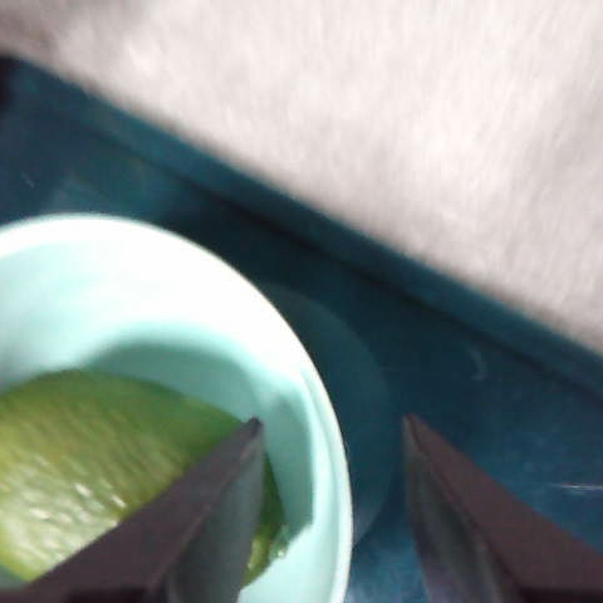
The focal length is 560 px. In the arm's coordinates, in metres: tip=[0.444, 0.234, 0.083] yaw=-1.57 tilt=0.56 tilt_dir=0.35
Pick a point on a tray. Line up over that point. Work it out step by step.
Tray: pixel (484, 377)
Where the gripper would land: (334, 435)
Gap right in the image ≈ 0.035 m
Gap up in the image ≈ 0.014 m
Image right, in the arm's axes = (cos(yaw), sin(yaw)) = (cos(-1.57), sin(-1.57)) = (0.001, -1.000)
Image up, in the arm's axes = (-sin(yaw), cos(yaw)) = (1.000, 0.001)
Move = gap right × image right + gap up × image up = 0.035 × (0.001, -1.000) + 0.014 × (1.000, 0.001) = (0.014, -0.035) m
Goal = tip + move = (0.444, 0.234) + (0.014, -0.035) = (0.458, 0.199) m
Distance to move = √(0.014² + (-0.035)²) = 0.038 m
Lined up already (within 0.02 m)? 0.038 ≥ 0.02, so no
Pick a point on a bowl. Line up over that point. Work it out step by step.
Bowl: pixel (107, 251)
Where the gripper would land: (334, 435)
Gap right in the image ≈ -0.051 m
Gap up in the image ≈ 0.041 m
Image right, in the arm's axes = (cos(yaw), sin(yaw)) = (cos(-1.57), sin(-1.57)) = (0.001, -1.000)
Image up, in the arm's axes = (-sin(yaw), cos(yaw)) = (1.000, 0.001)
Move = gap right × image right + gap up × image up = -0.051 × (0.001, -1.000) + 0.041 × (1.000, 0.001) = (0.041, 0.051) m
Goal = tip + move = (0.444, 0.234) + (0.041, 0.051) = (0.485, 0.285) m
Distance to move = √(0.041² + 0.051²) = 0.065 m
Lined up already (within 0.02 m)? 0.065 ≥ 0.02, so no
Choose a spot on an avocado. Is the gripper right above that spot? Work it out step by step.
Avocado: pixel (82, 471)
Where the gripper would land: (334, 435)
Gap right in the image ≈ -0.054 m
Gap up in the image ≈ -0.008 m
Image right, in the arm's axes = (cos(yaw), sin(yaw)) = (cos(-1.57), sin(-1.57)) = (0.001, -1.000)
Image up, in the arm's axes = (-sin(yaw), cos(yaw)) = (1.000, 0.001)
Move = gap right × image right + gap up × image up = -0.054 × (0.001, -1.000) + (-0.008) × (1.000, 0.001) = (-0.008, 0.054) m
Goal = tip + move = (0.444, 0.234) + (-0.008, 0.054) = (0.436, 0.288) m
Distance to move = √((-0.008)² + 0.054²) = 0.055 m
Lined up (within 0.02 m)? 0.055 ≥ 0.02, so no
